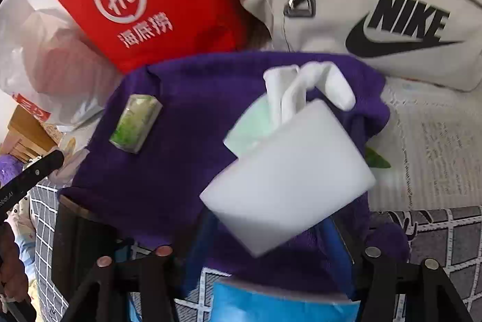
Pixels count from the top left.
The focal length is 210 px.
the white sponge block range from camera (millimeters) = 98
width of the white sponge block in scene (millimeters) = 48
